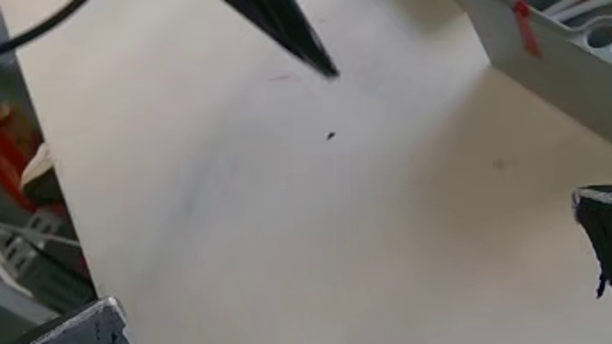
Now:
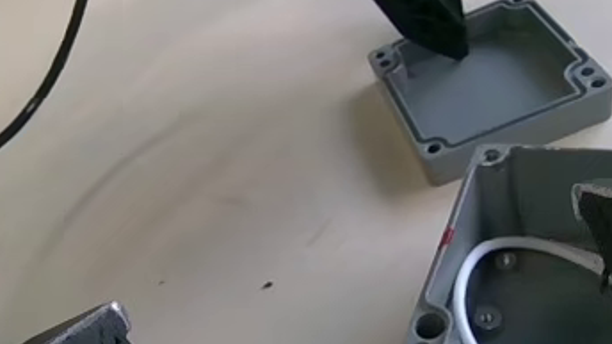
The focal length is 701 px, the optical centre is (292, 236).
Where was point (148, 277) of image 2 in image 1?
[222, 156]
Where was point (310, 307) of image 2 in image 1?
[376, 137]
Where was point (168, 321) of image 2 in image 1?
[249, 185]
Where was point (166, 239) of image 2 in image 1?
[231, 123]
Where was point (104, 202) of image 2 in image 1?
[166, 110]
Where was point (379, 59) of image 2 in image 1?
out of view
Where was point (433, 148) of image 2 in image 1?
out of view
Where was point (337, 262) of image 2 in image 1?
[392, 96]
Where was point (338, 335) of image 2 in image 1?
[407, 152]
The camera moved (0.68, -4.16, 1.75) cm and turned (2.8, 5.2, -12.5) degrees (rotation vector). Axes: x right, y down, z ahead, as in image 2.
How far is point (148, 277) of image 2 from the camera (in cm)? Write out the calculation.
In image 1: (222, 156)
Lens distortion: small
Without the rotation = (222, 156) rotated by (-2.8, -5.2, 12.5) degrees = (173, 169)
Shift in y = 169 - 277 = -108 px
Pixels from centre = 169 - 236 = -67 px
Depth = (focal length * move down - pixels from centre * move ahead) / shift = (701 * (-4.16) - (-67) * 1.75) / (-108) = (-2916.16 - (-117.25)) / (-108) = -2798.91 / (-108) = 25.9 cm
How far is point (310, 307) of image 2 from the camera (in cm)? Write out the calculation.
In image 1: (376, 137)
Lens distortion: small
Without the rotation = (376, 137) rotated by (-2.8, -5.2, 12.5) degrees = (328, 185)
Shift in y = 185 - 307 = -122 px
Pixels from centre = 185 - 236 = -51 px
Depth = (focal length * move down - pixels from centre * move ahead) / shift = (701 * (-4.16) - (-51) * 1.75) / (-122) = (-2916.16 - (-89.25)) / (-122) = -2826.91 / (-122) = 23.2 cm
